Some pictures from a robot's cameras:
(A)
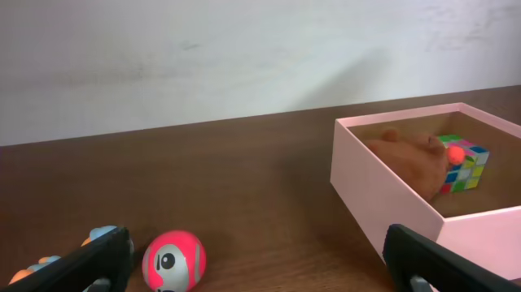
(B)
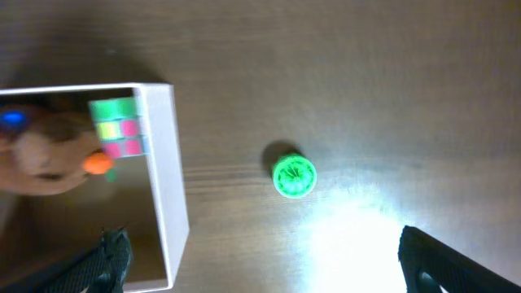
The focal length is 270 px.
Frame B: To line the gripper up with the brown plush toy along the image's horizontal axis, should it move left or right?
left
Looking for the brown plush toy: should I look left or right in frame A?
right
